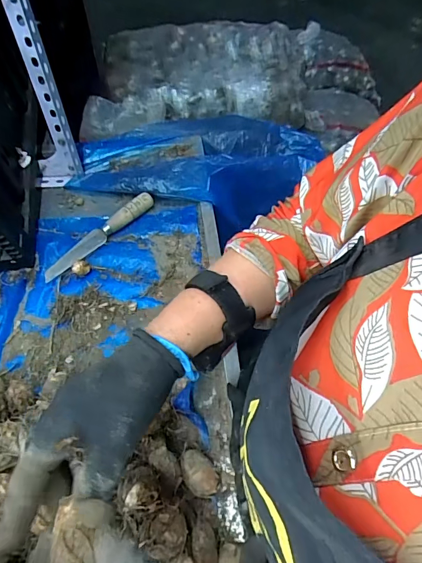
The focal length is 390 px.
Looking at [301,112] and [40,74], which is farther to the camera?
[301,112]

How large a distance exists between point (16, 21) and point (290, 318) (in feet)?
1.760

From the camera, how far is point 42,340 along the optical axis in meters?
0.529

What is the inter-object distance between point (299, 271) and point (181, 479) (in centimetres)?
25.2

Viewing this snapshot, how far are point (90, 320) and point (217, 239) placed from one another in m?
0.223

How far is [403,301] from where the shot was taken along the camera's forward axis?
183 mm

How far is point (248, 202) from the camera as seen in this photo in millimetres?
731

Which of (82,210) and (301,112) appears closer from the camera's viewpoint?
(82,210)

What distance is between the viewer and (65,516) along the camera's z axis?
0.829 ft

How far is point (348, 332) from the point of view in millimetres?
206

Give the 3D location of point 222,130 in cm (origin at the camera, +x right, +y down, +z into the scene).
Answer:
(2.4, -30.2, 77.9)

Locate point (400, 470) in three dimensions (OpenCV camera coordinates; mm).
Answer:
(84, 84, 172)

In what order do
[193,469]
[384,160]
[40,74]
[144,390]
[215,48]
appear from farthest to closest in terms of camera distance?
[215,48]
[40,74]
[193,469]
[144,390]
[384,160]

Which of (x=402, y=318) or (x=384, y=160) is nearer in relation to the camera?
(x=402, y=318)

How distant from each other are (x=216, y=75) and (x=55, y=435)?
1.143 m

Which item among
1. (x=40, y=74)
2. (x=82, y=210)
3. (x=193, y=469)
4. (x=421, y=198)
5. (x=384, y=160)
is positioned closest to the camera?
(x=421, y=198)

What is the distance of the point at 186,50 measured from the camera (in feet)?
3.973

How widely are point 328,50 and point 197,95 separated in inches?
33.09

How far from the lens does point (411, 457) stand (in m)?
0.168

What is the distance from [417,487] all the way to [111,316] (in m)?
0.447

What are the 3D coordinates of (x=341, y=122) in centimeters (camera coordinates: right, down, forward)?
(45.6, -55.4, 135.2)

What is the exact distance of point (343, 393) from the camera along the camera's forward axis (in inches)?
7.97

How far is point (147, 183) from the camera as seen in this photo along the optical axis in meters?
0.642
